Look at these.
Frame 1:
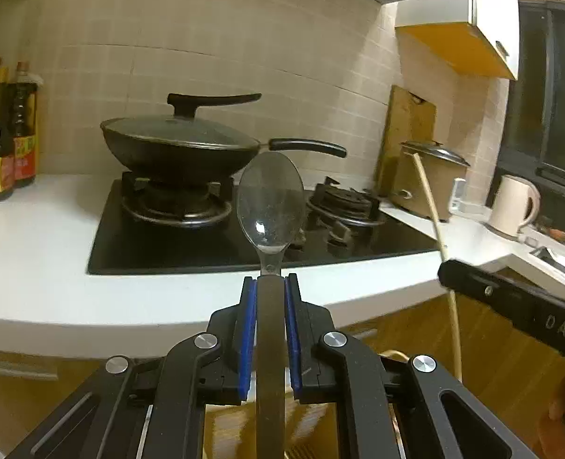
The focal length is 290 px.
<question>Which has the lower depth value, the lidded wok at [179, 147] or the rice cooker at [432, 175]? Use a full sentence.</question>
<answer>Of the lidded wok at [179, 147] and the rice cooker at [432, 175], the lower depth value goes to the lidded wok.</answer>
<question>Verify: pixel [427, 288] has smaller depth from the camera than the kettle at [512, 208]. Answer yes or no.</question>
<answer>yes</answer>
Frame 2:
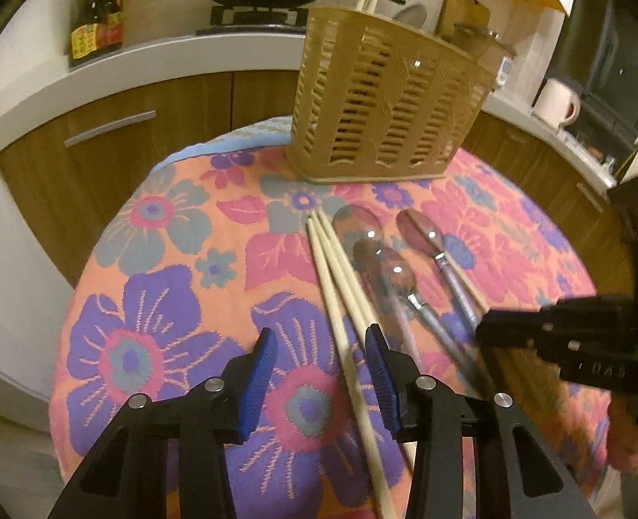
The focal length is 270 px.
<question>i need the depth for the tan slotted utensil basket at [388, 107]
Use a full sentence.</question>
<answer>From the lens, the tan slotted utensil basket at [388, 107] is about 17.7 cm away.</answer>
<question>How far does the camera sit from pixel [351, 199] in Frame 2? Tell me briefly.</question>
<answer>The scene depth at pixel [351, 199] in Frame 2 is 21.5 cm.</answer>
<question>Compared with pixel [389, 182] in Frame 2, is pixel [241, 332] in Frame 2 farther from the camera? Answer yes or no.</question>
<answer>no</answer>
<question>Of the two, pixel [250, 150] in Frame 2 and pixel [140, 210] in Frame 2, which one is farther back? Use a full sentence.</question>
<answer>Between pixel [250, 150] in Frame 2 and pixel [140, 210] in Frame 2, the object deeper in the scene is pixel [250, 150] in Frame 2.</answer>
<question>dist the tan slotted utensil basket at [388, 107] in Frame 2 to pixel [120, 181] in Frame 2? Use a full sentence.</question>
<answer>As the crow flies, the tan slotted utensil basket at [388, 107] in Frame 2 to pixel [120, 181] in Frame 2 is 37.5 cm.</answer>
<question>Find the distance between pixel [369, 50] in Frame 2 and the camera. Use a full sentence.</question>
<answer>Along the camera's viewing axis, pixel [369, 50] in Frame 2 is 13.3 cm out.</answer>
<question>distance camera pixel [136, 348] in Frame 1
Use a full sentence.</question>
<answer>The distance from the camera to pixel [136, 348] in Frame 1 comes out to 25.5 cm.</answer>
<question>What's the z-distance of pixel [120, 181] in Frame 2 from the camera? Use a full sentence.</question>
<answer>The camera sees pixel [120, 181] in Frame 2 at a depth of 30.6 cm.</answer>
